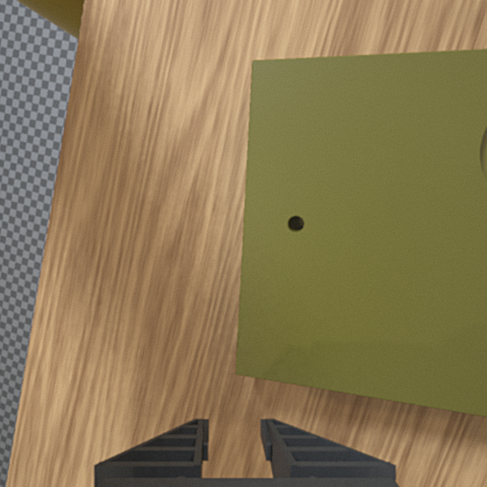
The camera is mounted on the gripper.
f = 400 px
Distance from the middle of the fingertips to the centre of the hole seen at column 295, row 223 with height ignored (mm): 80 mm
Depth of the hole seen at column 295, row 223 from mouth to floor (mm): 11 mm
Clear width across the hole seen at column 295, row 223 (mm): 8 mm
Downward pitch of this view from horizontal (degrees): 77 deg
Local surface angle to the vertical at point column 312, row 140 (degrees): 90 deg
